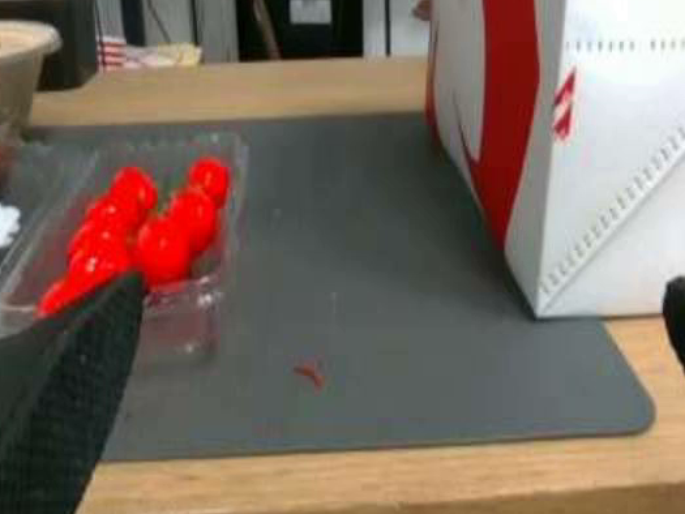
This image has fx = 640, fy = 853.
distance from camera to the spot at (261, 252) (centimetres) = 37.2
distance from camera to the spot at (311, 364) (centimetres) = 28.0
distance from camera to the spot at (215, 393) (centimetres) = 26.5
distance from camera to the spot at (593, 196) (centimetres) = 28.3
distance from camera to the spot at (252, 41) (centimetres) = 279.9
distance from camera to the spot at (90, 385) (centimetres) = 9.5
